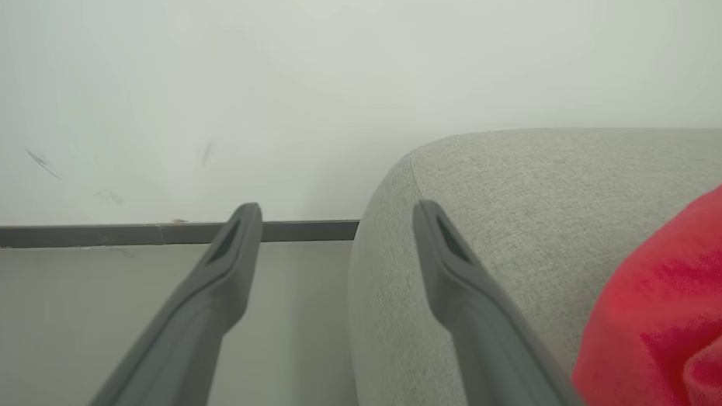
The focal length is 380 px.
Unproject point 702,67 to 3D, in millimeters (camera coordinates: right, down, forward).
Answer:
(519, -205, 635)

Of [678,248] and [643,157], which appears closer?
[678,248]

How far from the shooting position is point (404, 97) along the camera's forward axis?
60.9cm

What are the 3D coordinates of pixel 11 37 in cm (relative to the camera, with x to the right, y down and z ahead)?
(-47.3, -22.8, 47.7)

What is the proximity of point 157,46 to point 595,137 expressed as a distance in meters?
0.53

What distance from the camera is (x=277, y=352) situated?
1.822 ft

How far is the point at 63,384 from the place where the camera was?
46.6 cm

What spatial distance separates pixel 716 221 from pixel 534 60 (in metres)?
0.51

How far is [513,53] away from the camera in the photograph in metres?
0.59

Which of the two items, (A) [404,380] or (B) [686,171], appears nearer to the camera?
(A) [404,380]

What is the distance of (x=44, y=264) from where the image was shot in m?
0.63

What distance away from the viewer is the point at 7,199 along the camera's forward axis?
23.85 inches

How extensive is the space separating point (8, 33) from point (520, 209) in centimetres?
66.0

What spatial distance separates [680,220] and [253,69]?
520 mm

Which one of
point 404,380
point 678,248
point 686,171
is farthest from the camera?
point 686,171

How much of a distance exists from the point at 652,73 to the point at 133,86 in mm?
776

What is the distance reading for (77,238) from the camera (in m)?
0.67

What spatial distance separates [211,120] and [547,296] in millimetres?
533

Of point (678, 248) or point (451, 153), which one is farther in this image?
point (451, 153)

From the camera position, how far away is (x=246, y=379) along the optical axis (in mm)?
515

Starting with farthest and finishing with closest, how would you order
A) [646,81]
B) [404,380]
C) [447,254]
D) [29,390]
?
[646,81]
[29,390]
[404,380]
[447,254]

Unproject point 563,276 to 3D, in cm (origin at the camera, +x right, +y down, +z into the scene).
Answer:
(10.7, 4.0, 21.3)

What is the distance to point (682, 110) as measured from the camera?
0.68m
